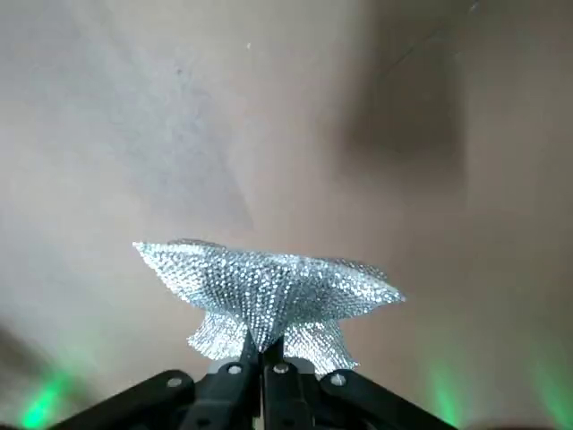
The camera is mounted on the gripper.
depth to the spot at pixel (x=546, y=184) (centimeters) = 22
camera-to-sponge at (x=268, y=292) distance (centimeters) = 13
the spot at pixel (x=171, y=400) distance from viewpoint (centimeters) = 10
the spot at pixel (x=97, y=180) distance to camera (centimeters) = 27
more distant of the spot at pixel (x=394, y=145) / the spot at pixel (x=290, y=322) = spot at pixel (x=394, y=145)
